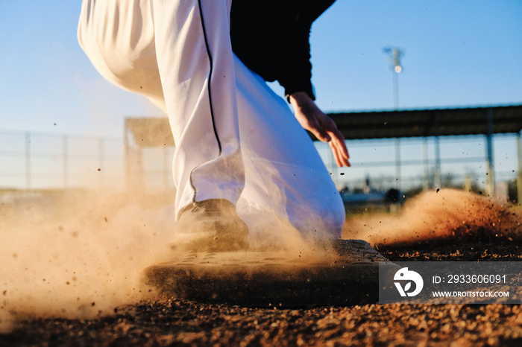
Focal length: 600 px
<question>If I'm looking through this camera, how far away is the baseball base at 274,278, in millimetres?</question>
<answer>947</answer>
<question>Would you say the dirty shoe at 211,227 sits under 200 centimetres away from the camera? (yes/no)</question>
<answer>Yes</answer>
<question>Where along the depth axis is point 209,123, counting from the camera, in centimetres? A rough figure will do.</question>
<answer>108</answer>
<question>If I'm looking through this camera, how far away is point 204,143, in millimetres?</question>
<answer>1086</answer>
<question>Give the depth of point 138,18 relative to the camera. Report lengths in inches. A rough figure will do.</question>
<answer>48</answer>
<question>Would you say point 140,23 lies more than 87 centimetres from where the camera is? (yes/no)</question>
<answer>Yes</answer>
